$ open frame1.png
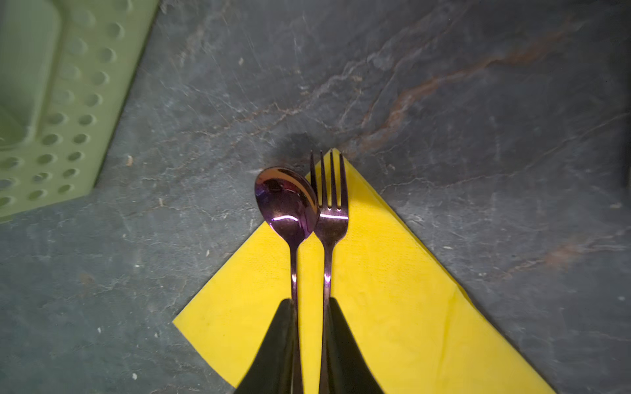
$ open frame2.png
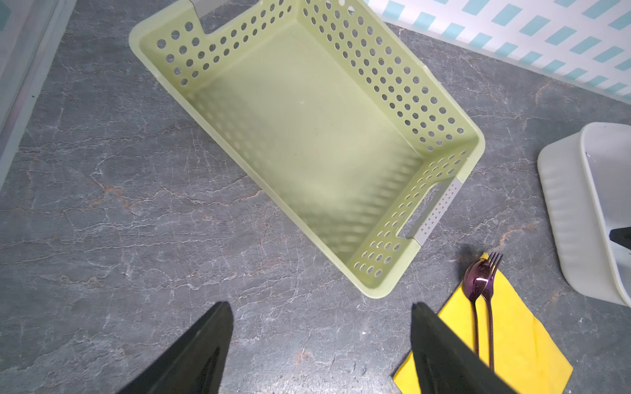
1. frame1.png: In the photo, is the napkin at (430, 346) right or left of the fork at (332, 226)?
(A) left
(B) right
(B)
